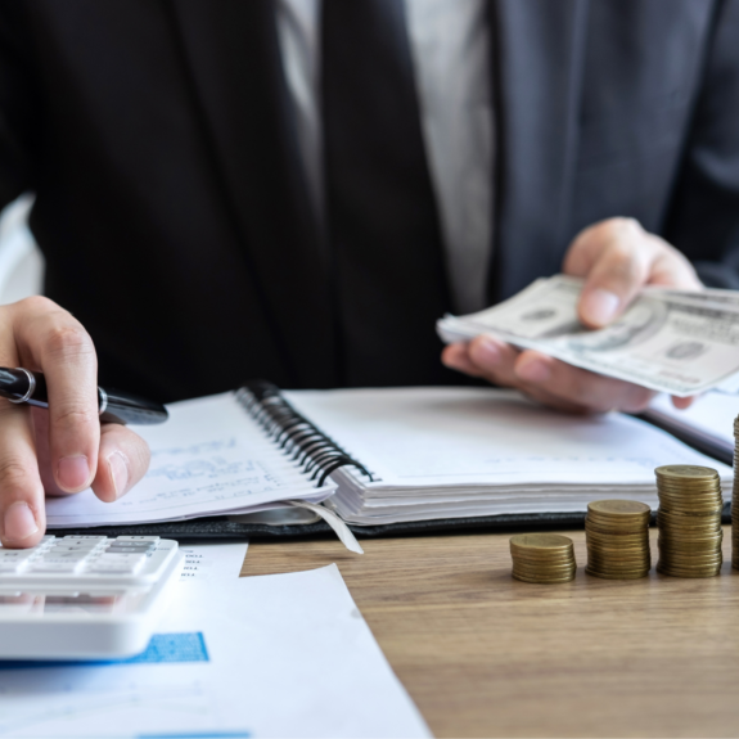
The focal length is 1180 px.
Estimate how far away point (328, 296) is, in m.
0.706
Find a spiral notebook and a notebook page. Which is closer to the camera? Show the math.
Spiral notebook: at (364, 462), depth: about 42.1 cm
Notebook page: at (489, 438), depth: about 47.0 cm
Compare the depths: 42.1 < 47.0
Closer: spiral notebook
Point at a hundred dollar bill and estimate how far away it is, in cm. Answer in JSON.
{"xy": [658, 334], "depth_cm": 53.4}
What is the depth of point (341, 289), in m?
0.701
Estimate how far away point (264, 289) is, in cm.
71.9
